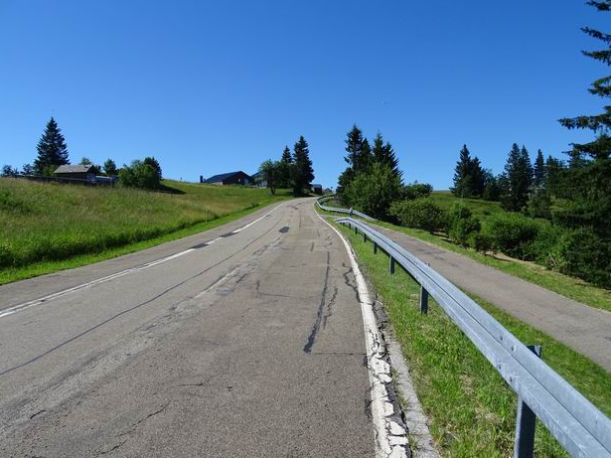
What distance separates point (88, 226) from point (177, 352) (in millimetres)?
15122

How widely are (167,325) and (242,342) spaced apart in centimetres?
138

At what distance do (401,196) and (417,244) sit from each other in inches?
819

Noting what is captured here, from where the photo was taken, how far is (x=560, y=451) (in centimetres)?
297

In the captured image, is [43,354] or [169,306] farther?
[169,306]

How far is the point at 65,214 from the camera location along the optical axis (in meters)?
19.2

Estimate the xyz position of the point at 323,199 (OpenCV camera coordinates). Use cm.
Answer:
(325, -541, 7208)

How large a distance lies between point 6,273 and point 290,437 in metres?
11.0

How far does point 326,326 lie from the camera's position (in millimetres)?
5813

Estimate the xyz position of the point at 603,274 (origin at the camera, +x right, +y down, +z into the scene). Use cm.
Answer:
(1265, 194, 1690)

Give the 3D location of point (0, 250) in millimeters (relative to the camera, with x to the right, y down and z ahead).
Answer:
(-9005, 646, 11561)

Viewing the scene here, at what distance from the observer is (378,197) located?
123 ft

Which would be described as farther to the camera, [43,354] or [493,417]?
[43,354]

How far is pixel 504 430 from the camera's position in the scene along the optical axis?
10.4 feet

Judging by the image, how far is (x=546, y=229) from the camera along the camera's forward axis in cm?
2211

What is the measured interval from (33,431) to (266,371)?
210 cm

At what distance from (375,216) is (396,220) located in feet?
6.89

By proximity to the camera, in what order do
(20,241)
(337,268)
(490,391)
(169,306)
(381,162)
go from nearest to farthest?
(490,391) < (169,306) < (337,268) < (20,241) < (381,162)

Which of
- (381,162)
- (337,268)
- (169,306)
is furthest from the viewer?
(381,162)

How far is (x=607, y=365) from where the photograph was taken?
6.02 metres

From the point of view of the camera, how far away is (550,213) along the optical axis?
2200cm

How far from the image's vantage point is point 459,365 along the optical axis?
176 inches
